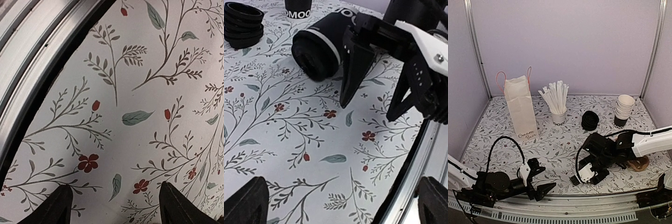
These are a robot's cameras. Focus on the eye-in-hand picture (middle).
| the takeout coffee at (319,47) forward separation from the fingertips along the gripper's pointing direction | 0.234 metres. |
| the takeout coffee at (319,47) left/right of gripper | Left. |
